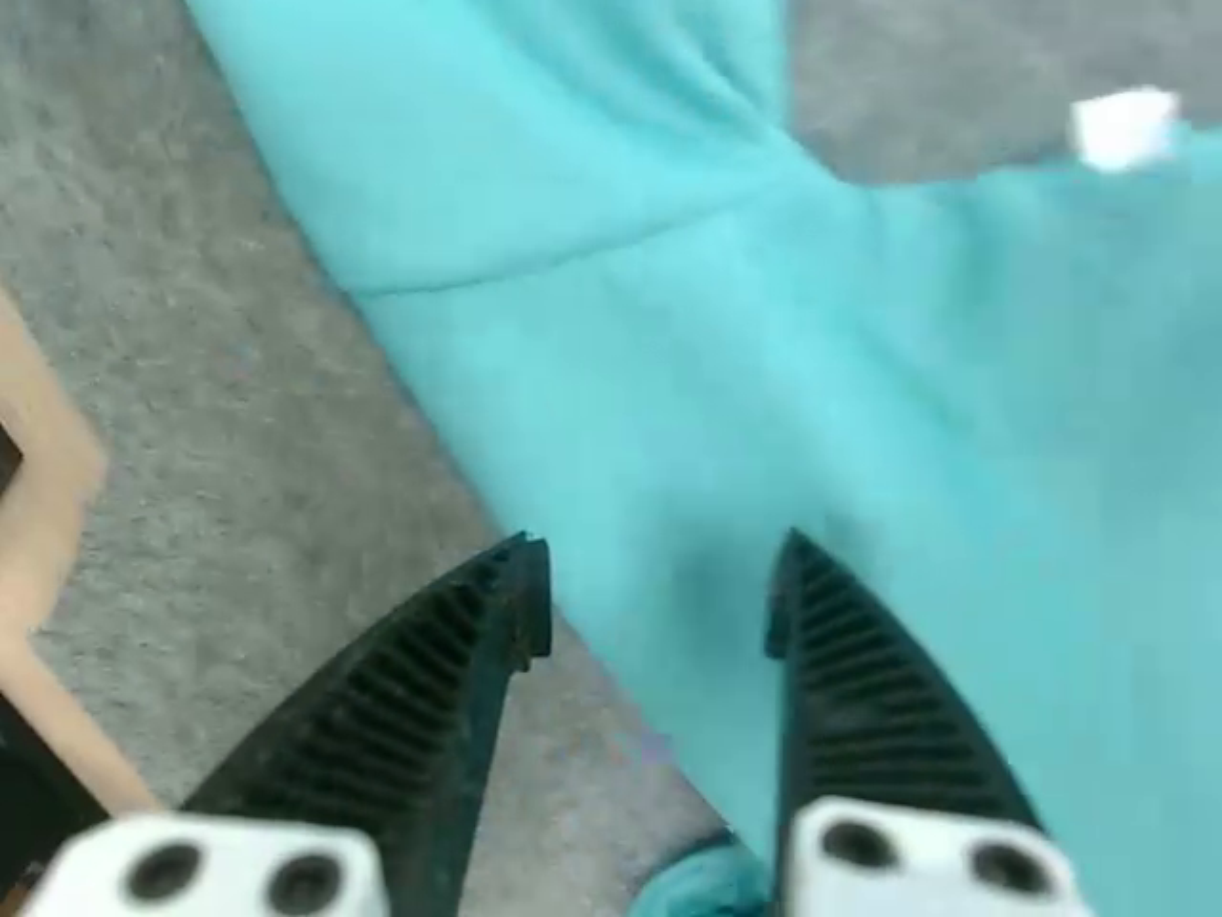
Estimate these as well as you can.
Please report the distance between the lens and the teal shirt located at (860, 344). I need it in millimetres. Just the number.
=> 165
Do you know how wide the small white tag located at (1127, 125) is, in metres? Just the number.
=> 0.018
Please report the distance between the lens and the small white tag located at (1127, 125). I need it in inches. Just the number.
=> 5.7
